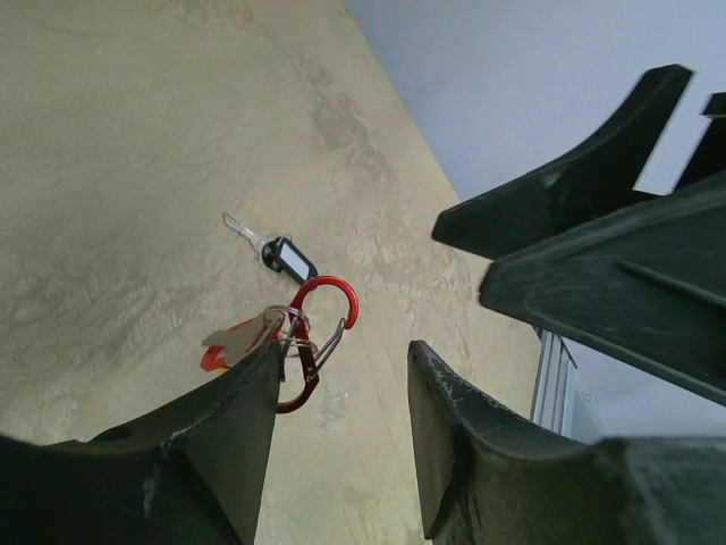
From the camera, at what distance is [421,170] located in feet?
1.67

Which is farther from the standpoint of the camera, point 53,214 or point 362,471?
point 362,471

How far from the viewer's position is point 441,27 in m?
0.49

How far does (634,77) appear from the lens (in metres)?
0.45

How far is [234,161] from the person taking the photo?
0.990ft

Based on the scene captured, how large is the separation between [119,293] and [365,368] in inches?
7.19

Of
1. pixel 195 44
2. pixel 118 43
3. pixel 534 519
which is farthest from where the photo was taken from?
pixel 195 44

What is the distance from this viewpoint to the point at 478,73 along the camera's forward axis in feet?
1.66

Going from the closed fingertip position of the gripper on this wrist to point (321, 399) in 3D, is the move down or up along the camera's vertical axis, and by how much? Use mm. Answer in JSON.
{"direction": "down", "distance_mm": 58}

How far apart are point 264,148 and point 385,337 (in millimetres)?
177

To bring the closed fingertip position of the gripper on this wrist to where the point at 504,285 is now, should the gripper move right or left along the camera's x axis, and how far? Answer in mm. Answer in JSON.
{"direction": "right", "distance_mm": 43}

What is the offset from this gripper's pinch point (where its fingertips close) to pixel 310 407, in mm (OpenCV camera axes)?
(-30, 60, 140)

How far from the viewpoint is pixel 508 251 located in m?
0.19

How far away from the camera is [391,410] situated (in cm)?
34.9

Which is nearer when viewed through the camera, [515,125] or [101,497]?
[101,497]

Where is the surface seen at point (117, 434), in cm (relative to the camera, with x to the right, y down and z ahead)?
(-4.1, 2.6, 7.2)

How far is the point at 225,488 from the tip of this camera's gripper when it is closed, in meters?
0.07

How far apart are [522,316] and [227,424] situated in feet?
0.25

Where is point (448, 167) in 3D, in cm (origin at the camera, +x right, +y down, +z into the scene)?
(10.5, -14.2, 57.8)

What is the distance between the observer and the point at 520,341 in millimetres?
577

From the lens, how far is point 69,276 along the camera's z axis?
0.20 m

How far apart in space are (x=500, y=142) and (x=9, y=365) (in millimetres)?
515

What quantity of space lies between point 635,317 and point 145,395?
0.692 feet

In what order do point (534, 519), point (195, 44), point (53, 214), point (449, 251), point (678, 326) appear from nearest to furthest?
1. point (534, 519)
2. point (678, 326)
3. point (53, 214)
4. point (195, 44)
5. point (449, 251)

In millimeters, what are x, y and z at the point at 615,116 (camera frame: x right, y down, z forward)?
(107, -69, 190)

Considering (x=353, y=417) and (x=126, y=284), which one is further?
(x=353, y=417)

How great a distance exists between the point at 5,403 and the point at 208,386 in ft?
0.44
